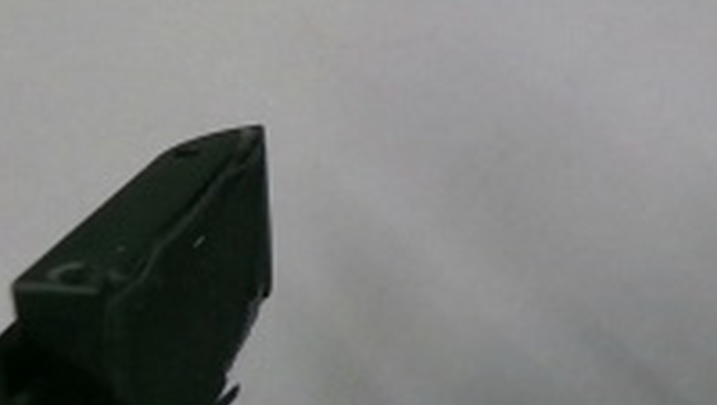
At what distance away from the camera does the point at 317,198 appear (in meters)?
0.154

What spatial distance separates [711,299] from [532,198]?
37 millimetres

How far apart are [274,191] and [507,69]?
0.181ft

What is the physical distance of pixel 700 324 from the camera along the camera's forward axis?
0.420ft

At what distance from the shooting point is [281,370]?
13.6 cm

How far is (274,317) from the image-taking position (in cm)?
14.2

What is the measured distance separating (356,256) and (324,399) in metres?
0.026

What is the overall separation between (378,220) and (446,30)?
52mm

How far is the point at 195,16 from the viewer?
18.7 cm

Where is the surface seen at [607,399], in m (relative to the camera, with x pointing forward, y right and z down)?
(0.124, 0.040, 0.032)

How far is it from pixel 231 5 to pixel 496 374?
0.356ft

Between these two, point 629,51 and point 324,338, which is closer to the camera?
point 324,338

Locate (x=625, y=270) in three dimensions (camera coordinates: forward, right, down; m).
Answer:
(0.136, 0.048, 0.012)

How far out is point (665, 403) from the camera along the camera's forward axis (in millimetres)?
122

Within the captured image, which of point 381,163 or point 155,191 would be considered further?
point 381,163

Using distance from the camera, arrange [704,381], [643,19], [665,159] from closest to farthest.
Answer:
[704,381] < [665,159] < [643,19]

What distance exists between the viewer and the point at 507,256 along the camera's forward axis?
0.141m

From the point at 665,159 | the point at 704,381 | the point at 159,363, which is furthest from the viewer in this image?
the point at 665,159

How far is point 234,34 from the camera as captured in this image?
183mm

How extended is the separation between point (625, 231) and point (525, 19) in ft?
0.193

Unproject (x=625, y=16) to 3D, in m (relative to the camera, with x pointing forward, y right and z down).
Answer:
(0.169, 0.061, -0.043)

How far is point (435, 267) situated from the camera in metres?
0.142

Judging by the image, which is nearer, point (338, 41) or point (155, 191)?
point (155, 191)
